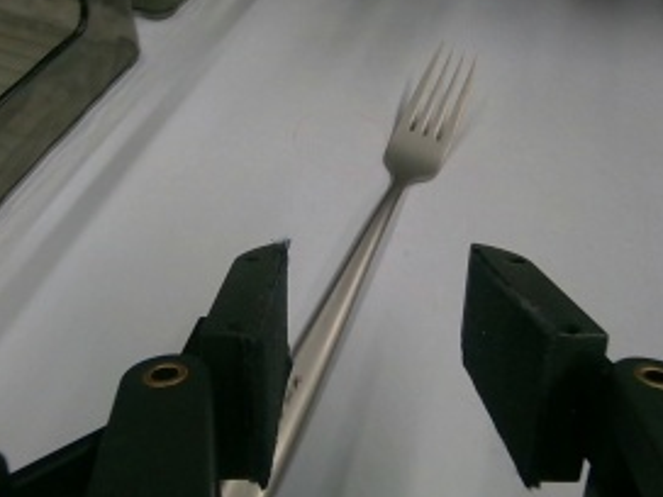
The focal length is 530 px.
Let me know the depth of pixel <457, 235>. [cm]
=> approximately 19.6 cm
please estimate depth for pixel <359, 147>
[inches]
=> approximately 8.6 in
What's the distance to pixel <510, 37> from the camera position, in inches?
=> approximately 11.1 in
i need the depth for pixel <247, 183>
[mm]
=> approximately 201 mm
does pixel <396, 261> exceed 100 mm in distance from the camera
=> yes
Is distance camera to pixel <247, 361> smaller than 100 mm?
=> yes
